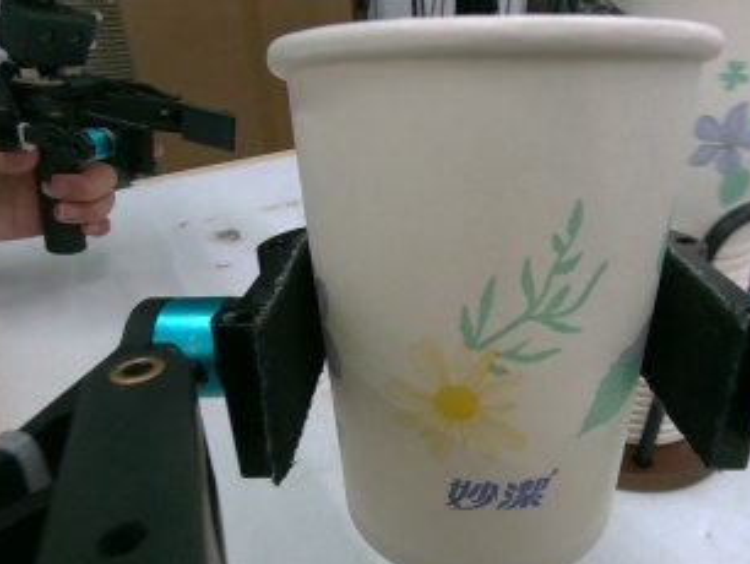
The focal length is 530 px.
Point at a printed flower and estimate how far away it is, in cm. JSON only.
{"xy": [454, 408], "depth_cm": 7.7}
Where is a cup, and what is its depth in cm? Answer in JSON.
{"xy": [488, 128], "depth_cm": 6.2}
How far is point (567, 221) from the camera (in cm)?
6.7
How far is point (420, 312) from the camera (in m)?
0.072
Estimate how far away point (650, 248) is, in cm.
7.7
